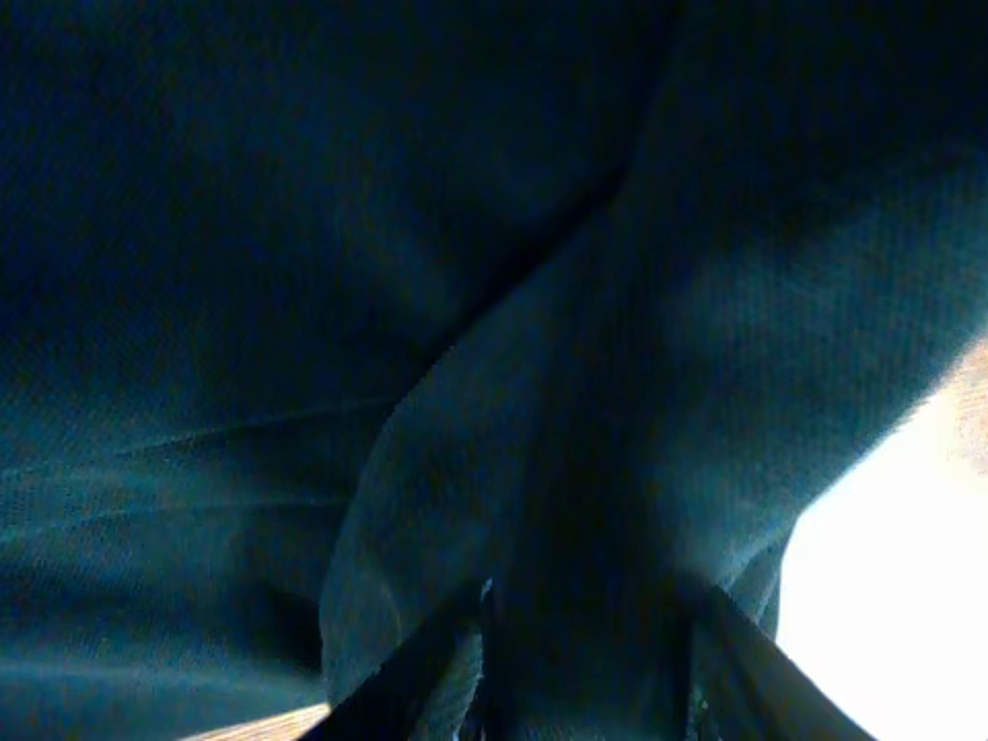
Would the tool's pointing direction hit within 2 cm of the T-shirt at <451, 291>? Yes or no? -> no
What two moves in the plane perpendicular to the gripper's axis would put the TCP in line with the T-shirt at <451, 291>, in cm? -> 2.5 cm to the left and 3.2 cm up.
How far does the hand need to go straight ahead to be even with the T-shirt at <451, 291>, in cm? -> 4.9 cm.
